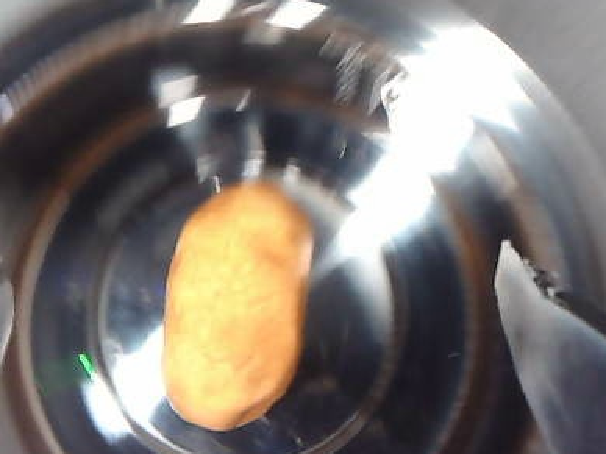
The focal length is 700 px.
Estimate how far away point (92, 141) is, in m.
0.283
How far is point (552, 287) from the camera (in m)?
0.120
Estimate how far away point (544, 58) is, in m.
0.373
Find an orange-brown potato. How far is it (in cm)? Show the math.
Pixel: (235, 303)
Edges: (223, 431), (247, 181)
Apparent size = sqrt((247 - 223)**2 + (431 - 181)**2) = 251 px
True size ~ 9.0 cm
Distance = focal length * true size / apparent size = 700 * 9.0 / 251 = 25.1 cm
